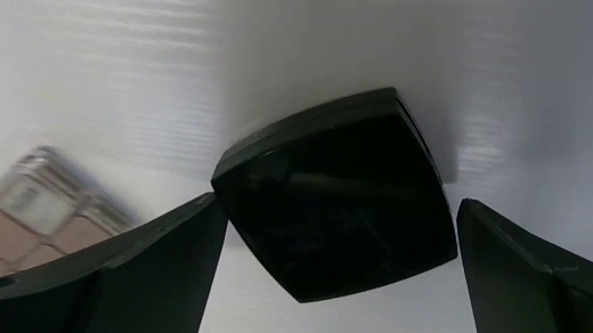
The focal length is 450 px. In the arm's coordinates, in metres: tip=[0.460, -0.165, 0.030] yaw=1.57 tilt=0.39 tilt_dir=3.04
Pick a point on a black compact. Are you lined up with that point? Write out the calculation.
Black compact: pixel (332, 196)
Where the gripper would land: (338, 205)
Gap right in the image ≈ -0.002 m
Gap up in the image ≈ 0.009 m
Image right, in the arm's axes = (cos(yaw), sin(yaw)) = (cos(1.57), sin(1.57)) = (0.001, 1.000)
Image up, in the arm's axes = (-sin(yaw), cos(yaw)) = (-1.000, 0.001)
Move = gap right * image right + gap up * image up = -0.002 * (0.001, 1.000) + 0.009 * (-1.000, 0.001) = (-0.009, -0.002) m
Goal = tip + move = (0.460, -0.165) + (-0.009, -0.002) = (0.451, -0.167) m
Distance to move = sqrt((-0.009)^2 + (-0.002)^2) = 0.009 m
Lined up (within 0.02 m)? 0.009 < 0.02, so yes
